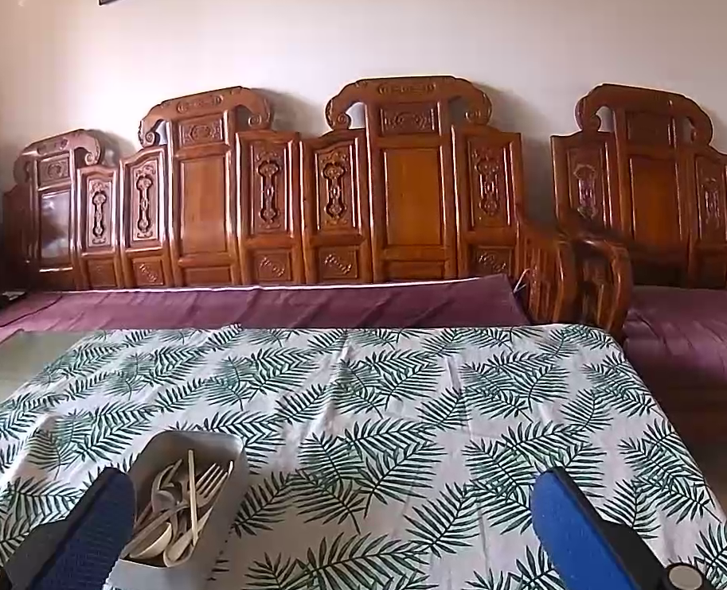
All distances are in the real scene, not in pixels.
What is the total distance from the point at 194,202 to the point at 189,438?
1.24 meters

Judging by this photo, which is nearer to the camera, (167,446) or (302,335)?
(167,446)

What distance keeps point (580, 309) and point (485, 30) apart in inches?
38.57

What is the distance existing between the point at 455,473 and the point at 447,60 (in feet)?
4.37

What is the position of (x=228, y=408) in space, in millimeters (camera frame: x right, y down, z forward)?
(-197, 165, 689)

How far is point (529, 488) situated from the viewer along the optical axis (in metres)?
0.50

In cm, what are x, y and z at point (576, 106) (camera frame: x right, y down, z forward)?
(69.5, -62.3, 141.6)

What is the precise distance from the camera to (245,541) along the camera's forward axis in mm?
446

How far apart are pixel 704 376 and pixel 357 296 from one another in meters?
0.95

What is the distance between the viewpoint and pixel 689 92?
1321 mm

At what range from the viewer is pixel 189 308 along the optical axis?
1412 mm

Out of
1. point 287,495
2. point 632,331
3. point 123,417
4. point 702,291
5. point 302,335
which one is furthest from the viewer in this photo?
point 702,291

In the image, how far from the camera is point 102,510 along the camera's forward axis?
0.292ft

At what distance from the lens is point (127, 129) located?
163.7 cm

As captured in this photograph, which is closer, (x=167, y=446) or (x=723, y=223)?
(x=167, y=446)

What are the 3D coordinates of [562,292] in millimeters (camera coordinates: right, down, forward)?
(404, -11, 940)

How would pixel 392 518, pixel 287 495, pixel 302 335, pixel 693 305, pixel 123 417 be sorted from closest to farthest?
pixel 392 518 < pixel 287 495 < pixel 123 417 < pixel 302 335 < pixel 693 305

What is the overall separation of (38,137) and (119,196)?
55.6 cm

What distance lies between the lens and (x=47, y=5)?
149.5 centimetres

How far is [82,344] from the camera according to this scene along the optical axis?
0.93 m

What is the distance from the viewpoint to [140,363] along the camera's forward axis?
843 mm

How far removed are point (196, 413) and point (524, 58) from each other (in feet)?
4.65

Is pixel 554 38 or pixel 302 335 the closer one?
pixel 302 335
